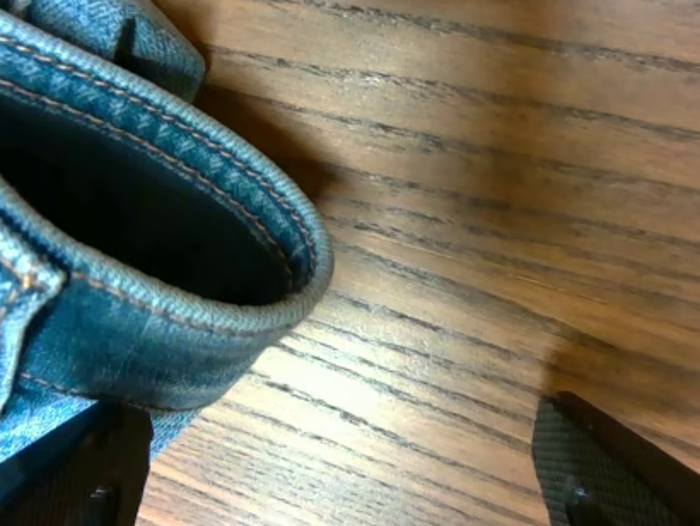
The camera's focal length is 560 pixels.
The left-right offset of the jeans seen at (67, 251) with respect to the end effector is 36 mm left.
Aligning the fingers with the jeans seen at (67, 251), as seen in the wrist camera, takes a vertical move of 37 mm up.
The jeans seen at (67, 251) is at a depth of 73 mm.
